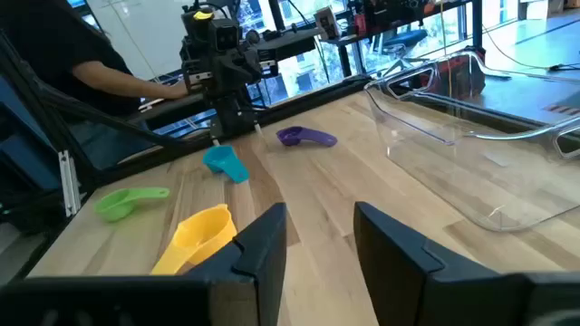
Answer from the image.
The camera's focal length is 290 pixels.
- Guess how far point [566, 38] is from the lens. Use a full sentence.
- Point [566, 38] appears at a camera distance of 2599 mm.
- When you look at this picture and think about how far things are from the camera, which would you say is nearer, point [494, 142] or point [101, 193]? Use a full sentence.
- For point [494, 142] versus point [101, 193], closer to the camera is point [494, 142].
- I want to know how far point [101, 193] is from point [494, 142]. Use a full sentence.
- Measured in 3D, the distance from point [101, 193] to point [494, 142] is 766 mm.
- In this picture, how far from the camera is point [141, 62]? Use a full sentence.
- Point [141, 62] lies at roughly 2520 mm from the camera.
